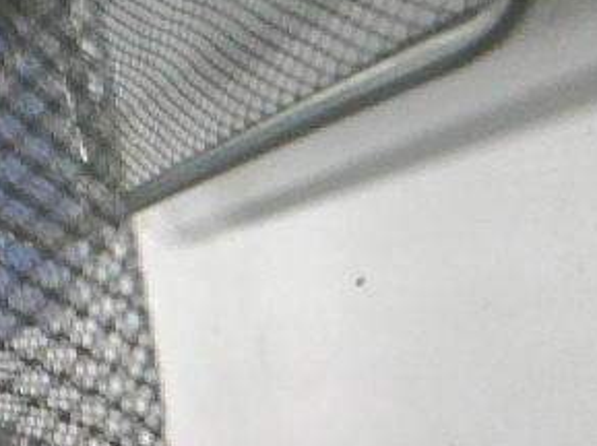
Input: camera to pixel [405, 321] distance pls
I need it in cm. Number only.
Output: 23.2
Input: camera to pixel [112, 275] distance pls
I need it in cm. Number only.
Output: 9.1
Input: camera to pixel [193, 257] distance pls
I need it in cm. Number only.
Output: 32.3
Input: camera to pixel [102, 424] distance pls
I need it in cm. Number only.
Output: 8.7
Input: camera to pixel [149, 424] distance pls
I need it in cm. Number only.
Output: 9.6
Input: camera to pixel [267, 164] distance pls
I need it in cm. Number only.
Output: 28.0
